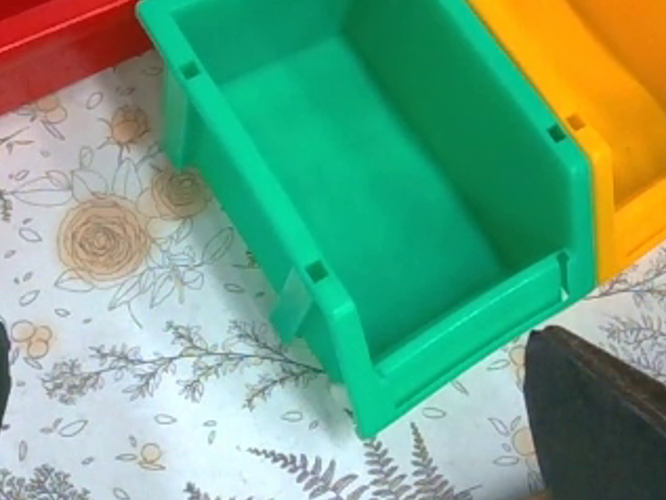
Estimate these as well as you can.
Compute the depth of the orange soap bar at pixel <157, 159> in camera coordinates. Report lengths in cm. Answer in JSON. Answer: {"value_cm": null}
At what distance from the camera does the table at pixel <265, 347> appear (cm)? Answer in JSON. Answer: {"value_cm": 37.8}
Could you estimate how far pixel <234, 246> is from the camera (cm)? Answer in JSON. Answer: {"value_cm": 39.1}
